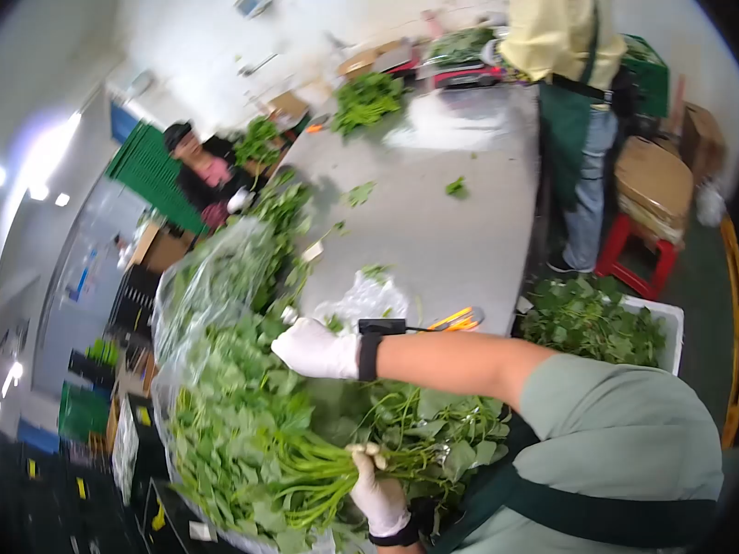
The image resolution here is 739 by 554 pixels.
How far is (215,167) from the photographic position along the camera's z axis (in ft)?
4.241

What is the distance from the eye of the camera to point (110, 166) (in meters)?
1.384

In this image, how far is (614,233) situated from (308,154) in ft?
5.147

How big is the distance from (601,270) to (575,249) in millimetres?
234

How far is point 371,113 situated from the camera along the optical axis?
1.073m

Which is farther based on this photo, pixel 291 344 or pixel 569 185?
pixel 569 185

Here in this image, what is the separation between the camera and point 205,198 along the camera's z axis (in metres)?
1.264

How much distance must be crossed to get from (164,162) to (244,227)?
1.777 meters

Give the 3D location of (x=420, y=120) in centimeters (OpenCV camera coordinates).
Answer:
(20.1, -60.1, 96.2)

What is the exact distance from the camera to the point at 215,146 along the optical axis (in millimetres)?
1325

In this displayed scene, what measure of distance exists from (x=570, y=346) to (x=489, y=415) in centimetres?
55.0

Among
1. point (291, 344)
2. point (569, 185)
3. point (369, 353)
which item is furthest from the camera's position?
point (569, 185)

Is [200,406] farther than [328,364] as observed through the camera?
Yes

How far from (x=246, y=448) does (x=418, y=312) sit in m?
0.461

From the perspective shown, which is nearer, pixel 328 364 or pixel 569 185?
pixel 328 364

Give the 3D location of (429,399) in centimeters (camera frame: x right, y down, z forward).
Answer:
(11.0, 21.9, 47.0)

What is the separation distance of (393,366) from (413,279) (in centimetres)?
33.9

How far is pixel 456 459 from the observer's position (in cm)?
40.0

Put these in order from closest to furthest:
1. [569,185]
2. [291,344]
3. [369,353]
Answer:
[369,353] < [291,344] < [569,185]

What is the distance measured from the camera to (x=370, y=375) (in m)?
0.340

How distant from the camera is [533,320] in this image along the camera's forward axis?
0.859 meters

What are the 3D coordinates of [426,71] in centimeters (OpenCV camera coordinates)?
(24.6, -83.4, 92.1)

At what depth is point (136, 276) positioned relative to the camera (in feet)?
5.740
